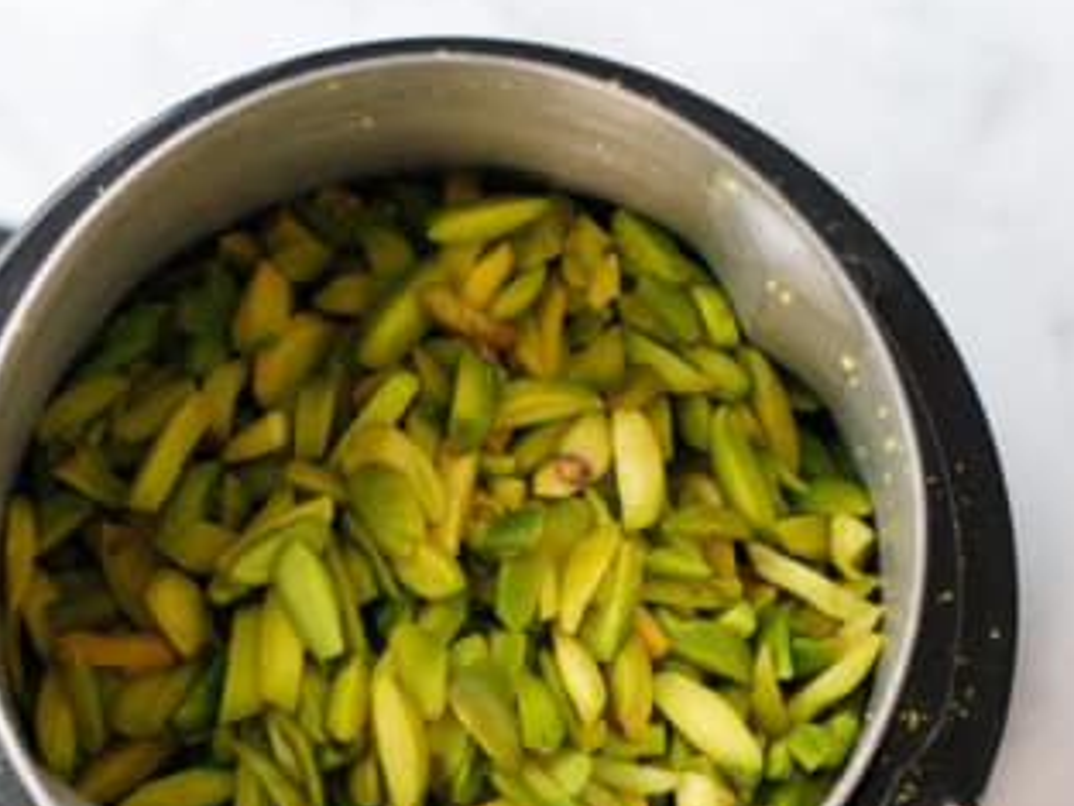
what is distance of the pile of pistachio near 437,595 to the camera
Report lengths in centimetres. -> about 40.5 centimetres
